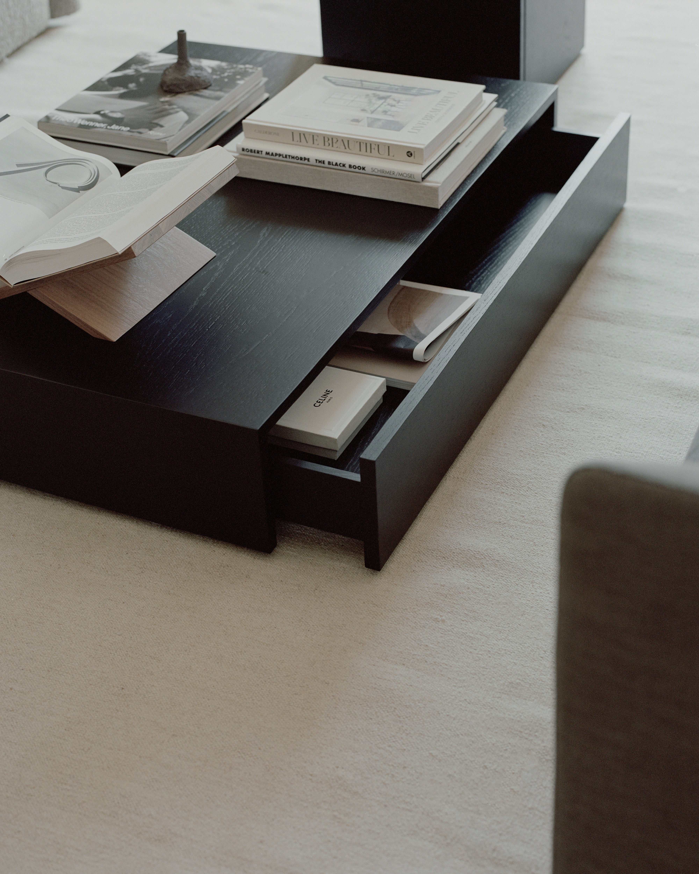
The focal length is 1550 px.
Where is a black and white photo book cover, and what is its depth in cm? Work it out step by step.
Position in the image: (148, 104)
Edges: (38, 127), (260, 81)
Apparent span = √((260 − 38)² + (127 − 81)²) = 227 px
Actual span ≈ 36.7 cm
Depth = focal length × actual span / apparent span = 1550 × 36.7 / 227 = 250.6 cm
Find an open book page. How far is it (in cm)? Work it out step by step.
Position in the image: (133, 204)
Edges: (23, 253), (229, 155)
Apparent span = √((229 − 23)² + (253 − 155)²) = 228 px
Actual span ≈ 30.4 cm
Depth = focal length × actual span / apparent span = 1550 × 30.4 / 228 = 206.7 cm
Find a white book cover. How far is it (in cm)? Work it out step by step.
Position in the image: (358, 163)
Edges: (224, 147), (481, 121)
Apparent span = √((481 − 224)² + (147 − 121)²) = 258 px
Actual span ≈ 39.2 cm
Depth = focal length × actual span / apparent span = 1550 × 39.2 / 258 = 235.5 cm
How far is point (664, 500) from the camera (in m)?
1.363
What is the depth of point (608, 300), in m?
2.519
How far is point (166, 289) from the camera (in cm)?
217.9
